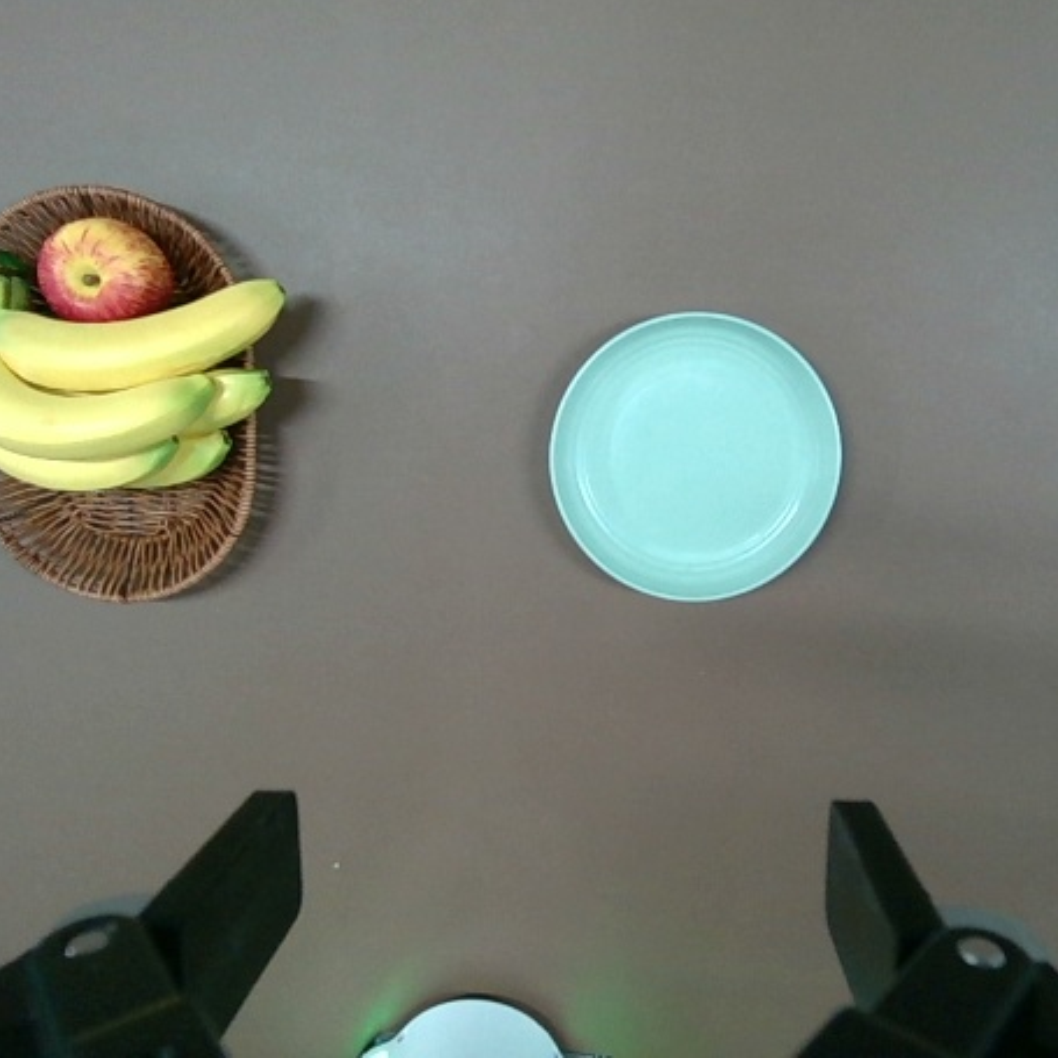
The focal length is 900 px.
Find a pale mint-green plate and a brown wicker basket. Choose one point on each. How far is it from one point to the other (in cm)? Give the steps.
Pale mint-green plate: at (696, 456), depth ≈ 63.7 cm
Brown wicker basket: at (115, 554), depth ≈ 64.5 cm
Offset across the image ≈ 42.4 cm
Depth offset = 64.5 − 63.7 = 0.8 cm
Distance = √(offset across the image² + depth offset²) = √(42.4² + 0.8²) = 42.4 cm
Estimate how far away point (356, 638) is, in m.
0.669
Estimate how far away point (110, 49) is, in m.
0.600
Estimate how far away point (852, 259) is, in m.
0.616
